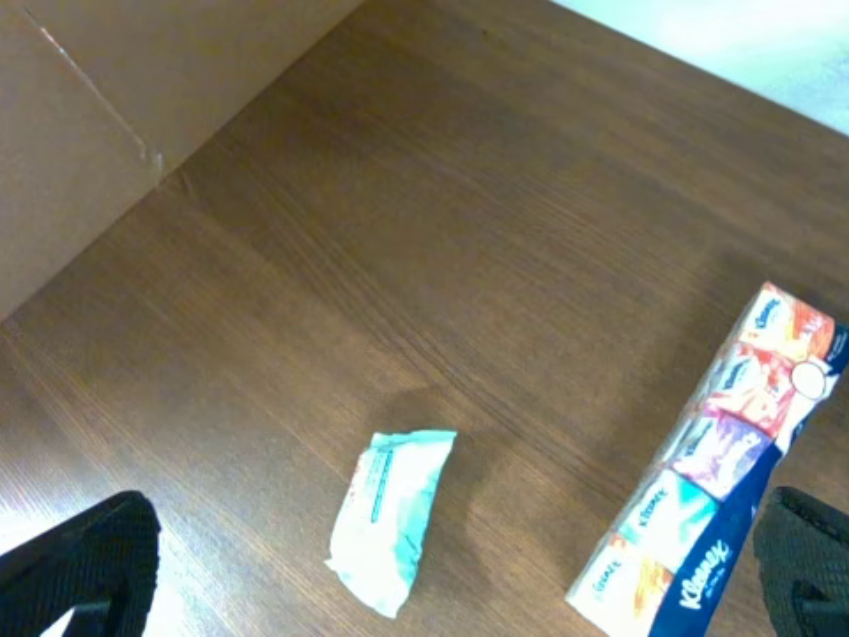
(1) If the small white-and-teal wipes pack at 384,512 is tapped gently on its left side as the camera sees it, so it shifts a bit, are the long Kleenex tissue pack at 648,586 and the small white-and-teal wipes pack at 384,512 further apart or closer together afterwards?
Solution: Closer together.
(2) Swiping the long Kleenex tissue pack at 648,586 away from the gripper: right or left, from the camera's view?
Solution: Right.
